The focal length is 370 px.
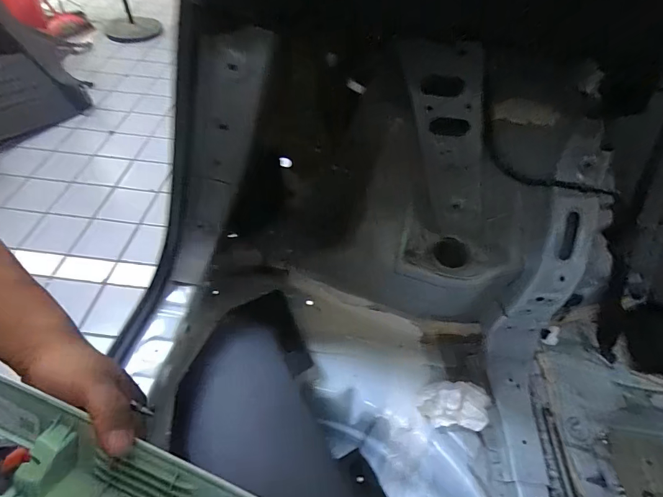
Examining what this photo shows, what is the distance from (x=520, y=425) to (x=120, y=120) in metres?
2.432

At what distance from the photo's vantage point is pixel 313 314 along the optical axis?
84.3cm

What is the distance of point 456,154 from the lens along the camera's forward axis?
2.031 ft

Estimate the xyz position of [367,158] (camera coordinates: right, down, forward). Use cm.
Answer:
(8.3, -20.8, 85.5)

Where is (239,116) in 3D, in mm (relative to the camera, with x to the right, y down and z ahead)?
(-120, -173, 484)

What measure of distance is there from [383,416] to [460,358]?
0.686 ft

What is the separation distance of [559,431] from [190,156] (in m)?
0.837

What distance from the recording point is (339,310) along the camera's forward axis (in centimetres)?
84.4

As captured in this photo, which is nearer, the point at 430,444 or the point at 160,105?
the point at 430,444

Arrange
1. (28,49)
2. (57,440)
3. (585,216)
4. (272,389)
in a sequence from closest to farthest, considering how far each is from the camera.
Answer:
(57,440), (585,216), (272,389), (28,49)

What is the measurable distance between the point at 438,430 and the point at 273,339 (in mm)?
359

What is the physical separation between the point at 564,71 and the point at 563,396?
625 mm

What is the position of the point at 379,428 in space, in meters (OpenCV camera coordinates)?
(0.096, 0.359, 0.739)

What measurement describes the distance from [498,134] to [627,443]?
654 mm

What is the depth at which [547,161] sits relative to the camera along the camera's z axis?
63.2cm

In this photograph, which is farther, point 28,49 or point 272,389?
point 28,49

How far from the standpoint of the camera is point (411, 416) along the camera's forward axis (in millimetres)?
731

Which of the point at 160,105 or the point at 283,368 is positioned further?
the point at 160,105

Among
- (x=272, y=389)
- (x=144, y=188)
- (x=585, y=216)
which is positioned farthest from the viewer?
(x=144, y=188)

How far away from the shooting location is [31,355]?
284 millimetres

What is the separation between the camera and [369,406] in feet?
2.431

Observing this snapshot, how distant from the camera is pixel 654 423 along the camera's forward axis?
776 mm

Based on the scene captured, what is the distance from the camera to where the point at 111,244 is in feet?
5.443
